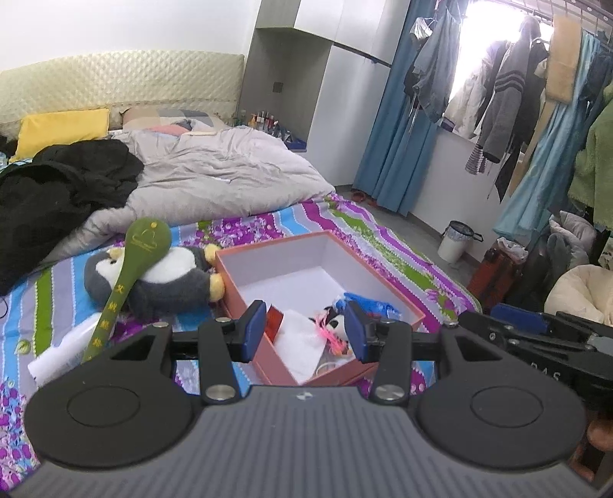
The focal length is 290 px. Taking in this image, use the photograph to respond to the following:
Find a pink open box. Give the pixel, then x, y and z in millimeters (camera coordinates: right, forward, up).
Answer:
[245,284], at (-143, 677, -102)

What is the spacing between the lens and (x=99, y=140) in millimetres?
835

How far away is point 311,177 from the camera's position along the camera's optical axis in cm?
129.6

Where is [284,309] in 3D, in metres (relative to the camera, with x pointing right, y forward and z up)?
(-0.048, 0.643, -0.155)

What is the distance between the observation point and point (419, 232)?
7.932 ft

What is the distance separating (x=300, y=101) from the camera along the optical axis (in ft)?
6.724

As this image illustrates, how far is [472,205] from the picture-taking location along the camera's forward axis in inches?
82.74

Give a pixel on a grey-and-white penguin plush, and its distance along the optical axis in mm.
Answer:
(169,284), 503 mm

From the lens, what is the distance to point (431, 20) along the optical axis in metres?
1.431

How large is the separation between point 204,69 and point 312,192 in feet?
4.460

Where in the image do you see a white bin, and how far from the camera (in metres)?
(458,241), 2.036 metres

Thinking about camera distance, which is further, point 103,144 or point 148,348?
point 103,144

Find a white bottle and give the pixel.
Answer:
(61, 354)

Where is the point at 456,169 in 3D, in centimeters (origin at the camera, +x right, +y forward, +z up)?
(127.4, 213.4, 61.1)

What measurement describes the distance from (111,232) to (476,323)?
0.776 m

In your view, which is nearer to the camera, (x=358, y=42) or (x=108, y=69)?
(x=108, y=69)

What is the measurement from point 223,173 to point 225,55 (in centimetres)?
129.4

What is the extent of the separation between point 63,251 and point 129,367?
2.432ft

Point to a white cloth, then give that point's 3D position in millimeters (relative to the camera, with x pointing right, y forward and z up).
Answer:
[303,341], at (-4, 519, -189)

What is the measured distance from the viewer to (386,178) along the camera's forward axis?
8.027 ft

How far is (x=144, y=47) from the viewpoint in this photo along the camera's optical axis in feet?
4.442

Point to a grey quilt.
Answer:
(215, 172)

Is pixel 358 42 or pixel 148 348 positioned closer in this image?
pixel 148 348
